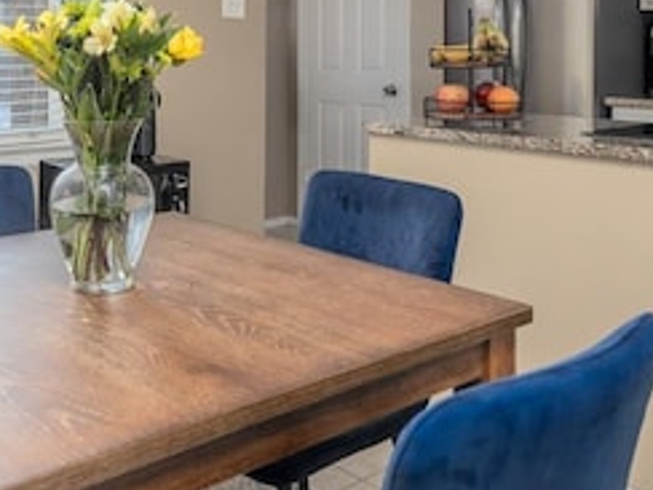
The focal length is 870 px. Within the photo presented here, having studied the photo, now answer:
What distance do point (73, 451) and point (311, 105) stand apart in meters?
4.84

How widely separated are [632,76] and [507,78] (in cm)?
61

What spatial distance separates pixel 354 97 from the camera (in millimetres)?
5374

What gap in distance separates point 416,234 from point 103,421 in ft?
3.52

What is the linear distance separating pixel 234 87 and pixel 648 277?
202 cm

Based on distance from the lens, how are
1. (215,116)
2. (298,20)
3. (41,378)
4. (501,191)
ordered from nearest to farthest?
1. (41,378)
2. (501,191)
3. (215,116)
4. (298,20)

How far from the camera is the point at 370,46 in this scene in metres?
5.22

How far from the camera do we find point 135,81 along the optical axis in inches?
55.7

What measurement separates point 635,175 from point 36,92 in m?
2.10

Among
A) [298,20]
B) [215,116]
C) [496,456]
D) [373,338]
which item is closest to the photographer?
[496,456]

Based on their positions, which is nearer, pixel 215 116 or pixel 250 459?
pixel 250 459

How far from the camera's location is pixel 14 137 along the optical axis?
310 centimetres

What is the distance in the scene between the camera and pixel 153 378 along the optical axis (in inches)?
45.8

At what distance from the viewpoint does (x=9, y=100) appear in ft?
10.1

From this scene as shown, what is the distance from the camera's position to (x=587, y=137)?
2.54 meters

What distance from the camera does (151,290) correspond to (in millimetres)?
1573

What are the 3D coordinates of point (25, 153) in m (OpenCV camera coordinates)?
(-1.13, -0.34, 3.12)

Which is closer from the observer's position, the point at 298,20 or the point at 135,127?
the point at 135,127

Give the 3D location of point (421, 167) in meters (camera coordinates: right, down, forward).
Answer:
(0.30, -0.26, 2.87)

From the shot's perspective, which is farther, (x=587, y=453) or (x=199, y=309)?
(x=199, y=309)

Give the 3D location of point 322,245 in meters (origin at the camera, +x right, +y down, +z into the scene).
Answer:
(-0.02, -0.01, 2.17)

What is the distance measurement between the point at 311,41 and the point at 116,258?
4281 mm

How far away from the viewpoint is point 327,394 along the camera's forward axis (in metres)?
1.21
